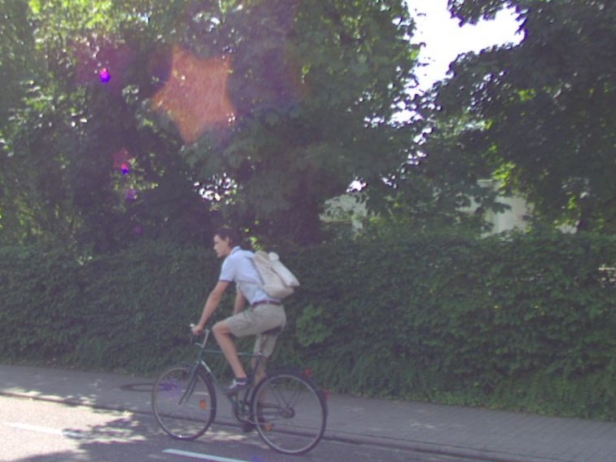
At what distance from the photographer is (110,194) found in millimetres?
14236

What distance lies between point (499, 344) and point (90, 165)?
6.42 m

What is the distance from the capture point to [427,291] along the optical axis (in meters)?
9.88

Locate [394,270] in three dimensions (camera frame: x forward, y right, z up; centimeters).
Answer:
(1004, 98, -46)

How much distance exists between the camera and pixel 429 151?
37.4ft

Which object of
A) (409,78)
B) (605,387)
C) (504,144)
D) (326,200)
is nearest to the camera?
(605,387)

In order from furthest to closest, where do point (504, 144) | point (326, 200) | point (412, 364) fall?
point (504, 144) → point (326, 200) → point (412, 364)

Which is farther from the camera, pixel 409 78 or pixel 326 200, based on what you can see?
pixel 326 200

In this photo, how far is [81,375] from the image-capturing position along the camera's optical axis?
39.4ft

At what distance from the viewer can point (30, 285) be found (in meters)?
12.9

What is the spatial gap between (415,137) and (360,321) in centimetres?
232

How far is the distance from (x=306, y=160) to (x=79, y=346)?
4819 mm

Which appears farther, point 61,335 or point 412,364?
point 61,335

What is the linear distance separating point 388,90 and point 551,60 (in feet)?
6.32

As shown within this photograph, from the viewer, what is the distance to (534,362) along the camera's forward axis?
365 inches

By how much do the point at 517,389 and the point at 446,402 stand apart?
0.74 m

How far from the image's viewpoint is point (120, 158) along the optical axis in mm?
12402

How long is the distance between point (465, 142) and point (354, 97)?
19.3 feet

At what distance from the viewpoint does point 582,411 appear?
889 cm

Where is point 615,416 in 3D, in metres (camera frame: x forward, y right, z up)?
(8.74, 2.94, -1.79)

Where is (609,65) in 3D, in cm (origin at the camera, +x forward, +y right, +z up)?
(1127, 365, 200)

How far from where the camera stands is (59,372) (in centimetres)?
1222

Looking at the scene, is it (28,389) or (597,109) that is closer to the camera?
(28,389)
